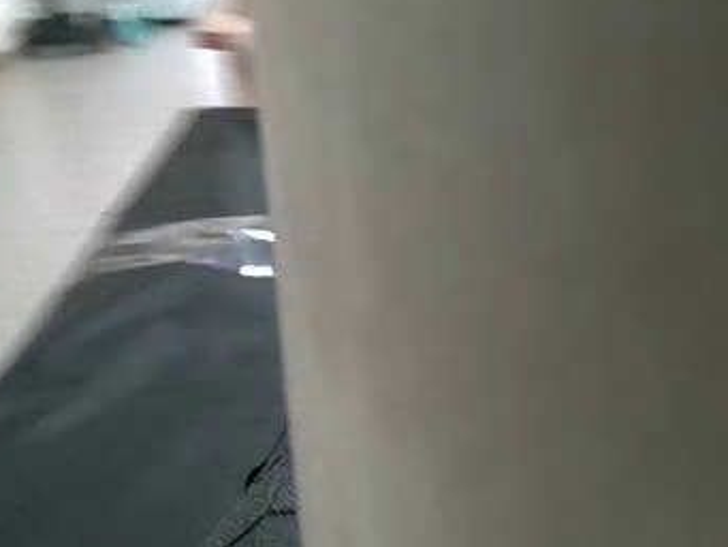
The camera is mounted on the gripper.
> So is pixel <492, 105> further from the camera than 30 mm, would you say?
a. No
b. Yes
b.
> Give the depth of pixel <517, 449> relative to the camera.
a. 47 mm
b. 5 mm
c. 10 mm
d. 22 mm
a.
> Pixel <650, 357> and pixel <86, 389>: which of them is farther from the lens?
a. pixel <86, 389>
b. pixel <650, 357>
a.
> Give me the depth of pixel <344, 295>.
a. 51 mm
b. 25 mm
a.
> Check: pixel <554, 266> nearer than 80 mm to camera?
a. No
b. Yes
b.
